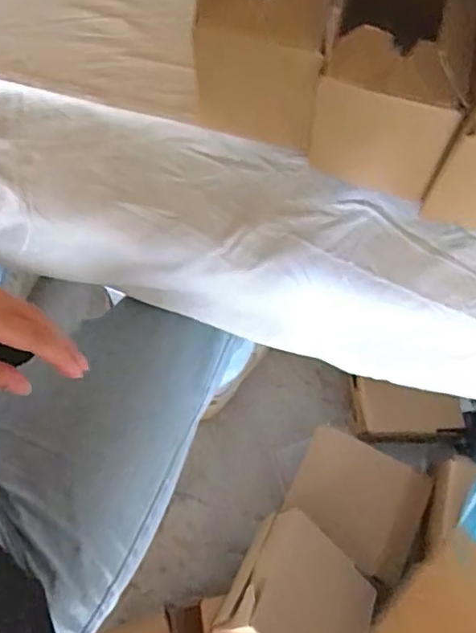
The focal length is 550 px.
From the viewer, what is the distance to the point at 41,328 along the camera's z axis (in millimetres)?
368

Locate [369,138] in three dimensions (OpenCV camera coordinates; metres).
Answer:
(0.093, -0.126, 0.378)

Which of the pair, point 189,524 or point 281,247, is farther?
point 189,524

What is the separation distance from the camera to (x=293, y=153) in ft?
1.49

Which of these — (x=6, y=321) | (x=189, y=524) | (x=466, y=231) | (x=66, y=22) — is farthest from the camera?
(x=189, y=524)

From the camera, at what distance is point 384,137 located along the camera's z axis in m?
0.37

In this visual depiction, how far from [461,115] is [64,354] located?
30.4 centimetres

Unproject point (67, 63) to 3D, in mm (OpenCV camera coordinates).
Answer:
(-155, -231, 475)

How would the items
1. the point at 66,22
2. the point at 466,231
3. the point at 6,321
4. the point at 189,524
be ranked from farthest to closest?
the point at 189,524, the point at 66,22, the point at 466,231, the point at 6,321

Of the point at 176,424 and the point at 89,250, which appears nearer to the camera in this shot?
the point at 89,250

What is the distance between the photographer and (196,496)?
39.21 inches

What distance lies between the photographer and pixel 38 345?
1.205 feet

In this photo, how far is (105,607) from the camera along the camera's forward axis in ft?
1.60

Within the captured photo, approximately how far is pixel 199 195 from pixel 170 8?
0.666ft

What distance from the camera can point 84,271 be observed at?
49.4 cm

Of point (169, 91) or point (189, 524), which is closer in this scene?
point (169, 91)

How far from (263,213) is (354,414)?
633 mm

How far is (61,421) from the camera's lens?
1.589 feet

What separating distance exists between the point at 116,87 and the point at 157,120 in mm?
51

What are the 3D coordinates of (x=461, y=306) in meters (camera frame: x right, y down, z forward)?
(0.179, -0.010, 0.448)

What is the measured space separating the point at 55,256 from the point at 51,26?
0.22m

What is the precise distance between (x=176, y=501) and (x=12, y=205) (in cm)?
68.4

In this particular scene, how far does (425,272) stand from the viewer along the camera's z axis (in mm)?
451
